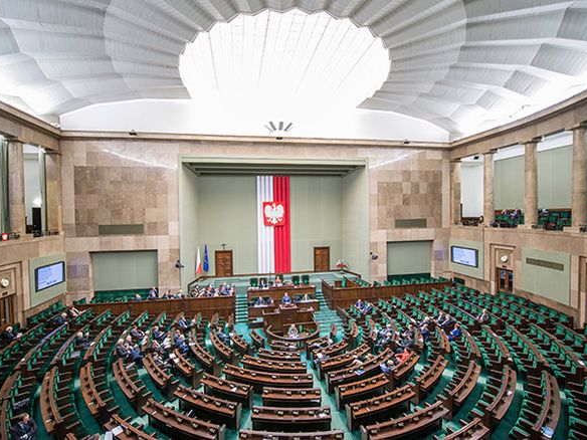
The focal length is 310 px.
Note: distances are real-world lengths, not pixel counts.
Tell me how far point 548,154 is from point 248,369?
2109 cm

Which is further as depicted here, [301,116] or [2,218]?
[301,116]

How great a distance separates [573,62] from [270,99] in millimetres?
12129

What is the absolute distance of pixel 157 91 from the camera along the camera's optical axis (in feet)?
47.4

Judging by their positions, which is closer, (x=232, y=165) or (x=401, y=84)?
(x=401, y=84)

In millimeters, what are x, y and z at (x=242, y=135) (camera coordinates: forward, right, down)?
(16227, -2691, -4453)

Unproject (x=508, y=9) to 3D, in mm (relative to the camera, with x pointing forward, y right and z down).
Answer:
(8667, 5811, -5722)

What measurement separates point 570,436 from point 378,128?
15.3m

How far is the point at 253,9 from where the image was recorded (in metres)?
9.24

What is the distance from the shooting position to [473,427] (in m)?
5.52

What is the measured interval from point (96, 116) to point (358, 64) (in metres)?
12.6

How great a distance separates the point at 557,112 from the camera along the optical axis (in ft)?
41.2

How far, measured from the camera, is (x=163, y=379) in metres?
7.23

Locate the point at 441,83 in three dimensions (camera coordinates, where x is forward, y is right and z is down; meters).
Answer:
(14.12, 6.58, -6.07)

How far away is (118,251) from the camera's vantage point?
15.3 m

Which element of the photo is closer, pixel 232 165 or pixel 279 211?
pixel 232 165

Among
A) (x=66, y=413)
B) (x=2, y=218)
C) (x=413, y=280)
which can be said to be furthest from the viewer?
(x=413, y=280)

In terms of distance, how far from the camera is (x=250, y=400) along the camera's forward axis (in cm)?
683

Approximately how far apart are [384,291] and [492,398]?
8.64 metres

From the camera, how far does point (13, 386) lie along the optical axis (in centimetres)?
651

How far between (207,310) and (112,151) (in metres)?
9.09

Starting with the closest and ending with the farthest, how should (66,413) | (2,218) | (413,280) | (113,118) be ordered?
1. (66,413)
2. (2,218)
3. (113,118)
4. (413,280)

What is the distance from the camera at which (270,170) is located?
19.1 meters
